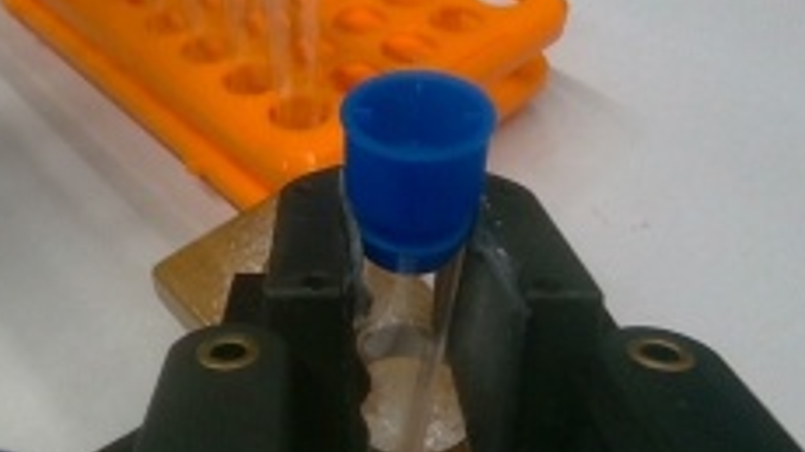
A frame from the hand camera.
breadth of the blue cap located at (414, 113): 1.3 centimetres
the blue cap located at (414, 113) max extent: 2.0 centimetres
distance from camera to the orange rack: 25.6 centimetres
